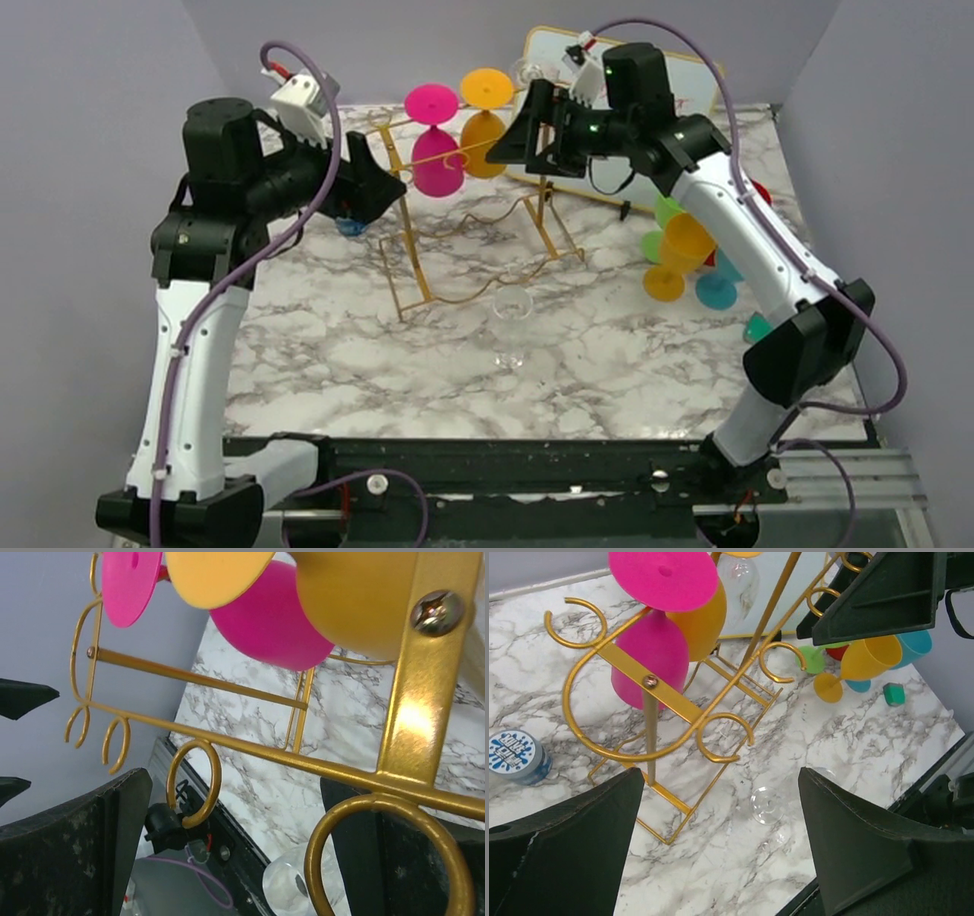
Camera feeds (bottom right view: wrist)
What about the rack at <659, 696>, within 3 cm of the jaw tips?
no
